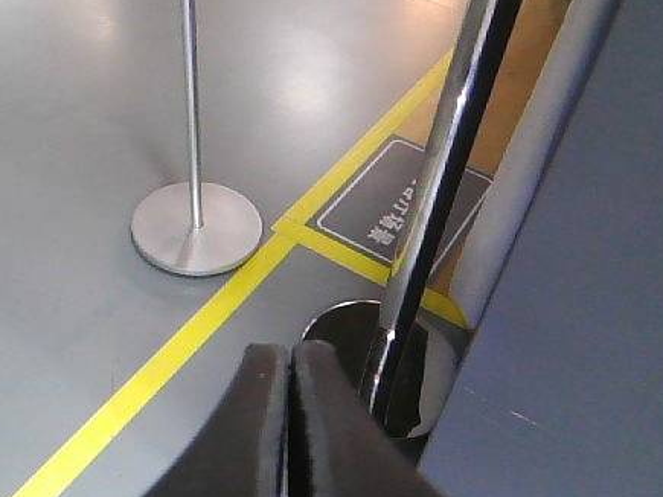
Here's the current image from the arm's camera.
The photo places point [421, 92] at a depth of two hundred eight centimetres.
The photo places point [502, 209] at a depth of one hundred twenty-five centimetres.
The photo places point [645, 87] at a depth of forty-eight centimetres.
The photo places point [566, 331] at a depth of sixty-two centimetres.
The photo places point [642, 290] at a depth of fifty-seven centimetres.
